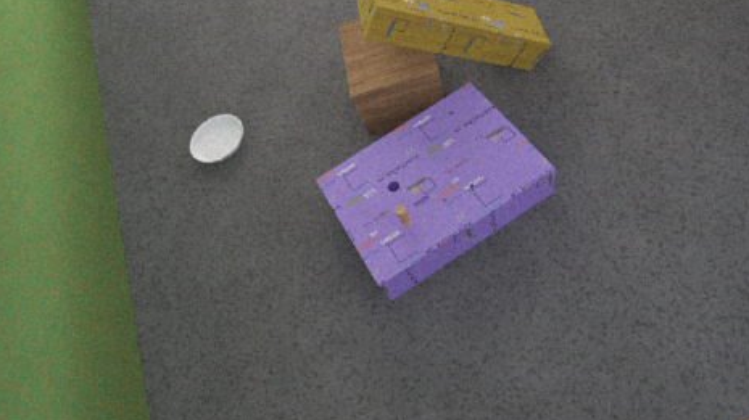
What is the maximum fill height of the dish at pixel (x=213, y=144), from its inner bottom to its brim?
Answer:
Roughly 11 millimetres.
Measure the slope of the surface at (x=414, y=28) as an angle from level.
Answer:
Roughly 90 degrees.
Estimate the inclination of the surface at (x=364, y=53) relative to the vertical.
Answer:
Roughly 90 degrees.
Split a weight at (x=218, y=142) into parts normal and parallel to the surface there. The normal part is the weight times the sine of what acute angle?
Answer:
Roughly 90 degrees.
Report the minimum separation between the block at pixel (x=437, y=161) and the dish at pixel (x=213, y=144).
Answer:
Roughly 159 millimetres.
